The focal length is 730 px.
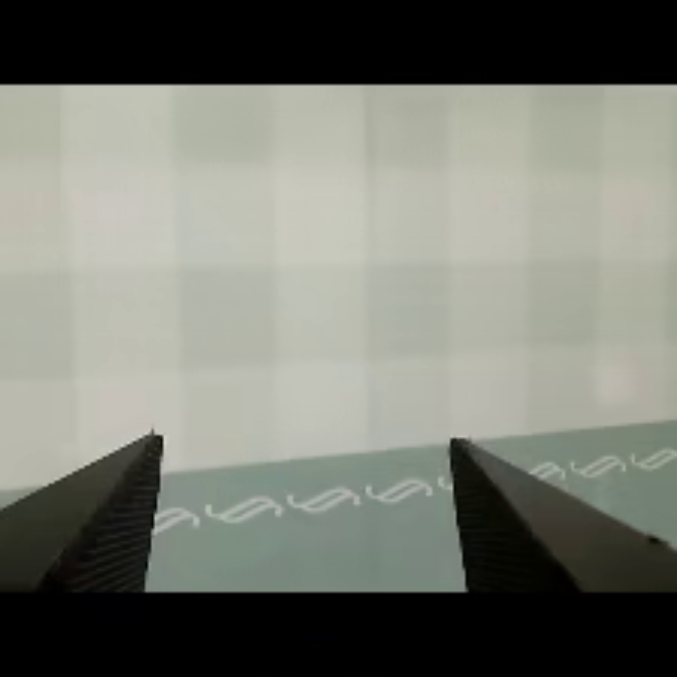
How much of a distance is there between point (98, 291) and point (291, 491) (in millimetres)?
113

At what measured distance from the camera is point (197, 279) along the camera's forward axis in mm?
283

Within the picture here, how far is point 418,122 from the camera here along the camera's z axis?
305 mm

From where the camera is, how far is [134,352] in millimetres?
279

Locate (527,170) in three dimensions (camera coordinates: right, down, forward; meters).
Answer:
(0.094, -0.080, 0.323)

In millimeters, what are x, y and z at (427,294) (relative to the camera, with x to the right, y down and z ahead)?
(48, -24, 315)

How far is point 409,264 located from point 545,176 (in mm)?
77

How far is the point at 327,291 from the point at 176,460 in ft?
0.301

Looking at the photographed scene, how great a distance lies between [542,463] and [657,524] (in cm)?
7.8

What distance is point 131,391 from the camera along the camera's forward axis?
0.280m

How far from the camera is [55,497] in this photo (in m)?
0.093

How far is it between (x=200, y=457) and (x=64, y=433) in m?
0.053

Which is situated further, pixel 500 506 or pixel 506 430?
pixel 506 430

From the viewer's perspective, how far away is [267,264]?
0.291 m

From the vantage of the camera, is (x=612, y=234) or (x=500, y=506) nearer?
(x=500, y=506)

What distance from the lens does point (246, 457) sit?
297mm

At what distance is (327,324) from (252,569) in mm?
107

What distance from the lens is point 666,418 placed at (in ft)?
1.188

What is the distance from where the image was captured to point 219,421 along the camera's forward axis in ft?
0.958

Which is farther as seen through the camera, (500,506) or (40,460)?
(40,460)

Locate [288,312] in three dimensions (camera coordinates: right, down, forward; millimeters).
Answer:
(-11, -15, 296)
